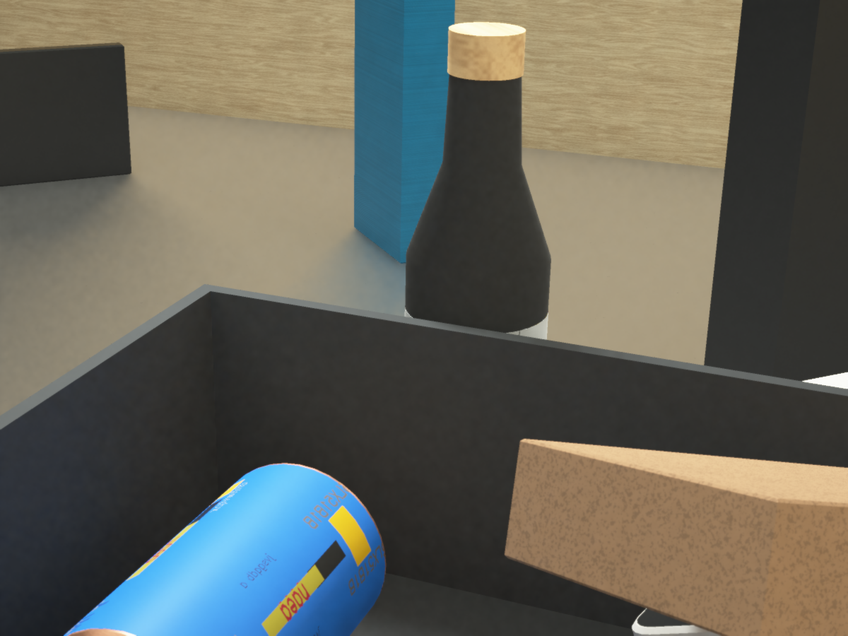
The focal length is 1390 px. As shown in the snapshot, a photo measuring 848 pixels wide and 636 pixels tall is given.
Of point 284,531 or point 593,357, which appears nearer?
point 284,531

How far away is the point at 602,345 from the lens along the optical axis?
2.639 metres

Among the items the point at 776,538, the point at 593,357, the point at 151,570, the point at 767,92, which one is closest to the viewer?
the point at 776,538

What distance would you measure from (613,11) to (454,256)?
3.361 meters

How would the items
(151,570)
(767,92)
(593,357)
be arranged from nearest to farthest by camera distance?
1. (151,570)
2. (593,357)
3. (767,92)

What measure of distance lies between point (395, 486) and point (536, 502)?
0.200 meters

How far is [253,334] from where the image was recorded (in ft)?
1.896

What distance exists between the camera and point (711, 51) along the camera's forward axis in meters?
3.724

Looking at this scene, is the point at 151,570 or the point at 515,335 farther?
the point at 515,335

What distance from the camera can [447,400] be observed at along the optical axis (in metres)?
0.555

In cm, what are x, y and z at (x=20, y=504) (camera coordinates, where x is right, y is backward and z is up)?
(-13.8, -47.3, -6.4)

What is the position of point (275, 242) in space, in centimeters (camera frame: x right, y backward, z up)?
(-33.9, -315.6, 17.1)

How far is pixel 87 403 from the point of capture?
1.651ft

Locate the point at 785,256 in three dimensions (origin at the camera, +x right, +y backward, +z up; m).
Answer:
(0.494, -1.893, 0.084)

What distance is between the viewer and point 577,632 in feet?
1.831

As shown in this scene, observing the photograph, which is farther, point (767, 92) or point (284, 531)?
point (767, 92)

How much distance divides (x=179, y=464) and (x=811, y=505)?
1.056 feet

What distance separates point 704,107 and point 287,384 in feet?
11.022

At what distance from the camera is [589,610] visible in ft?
1.854

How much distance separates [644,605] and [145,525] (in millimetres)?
271

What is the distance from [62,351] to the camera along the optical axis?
2556 mm

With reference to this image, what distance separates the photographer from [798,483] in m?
0.365

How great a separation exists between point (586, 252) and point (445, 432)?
2.610 m
